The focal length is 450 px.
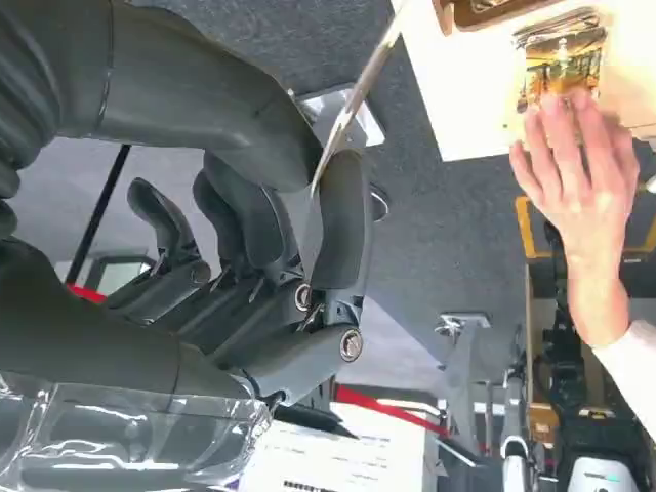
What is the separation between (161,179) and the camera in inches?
73.13

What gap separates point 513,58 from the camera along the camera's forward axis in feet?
1.30

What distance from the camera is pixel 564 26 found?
356mm

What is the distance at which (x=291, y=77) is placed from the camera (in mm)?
1453
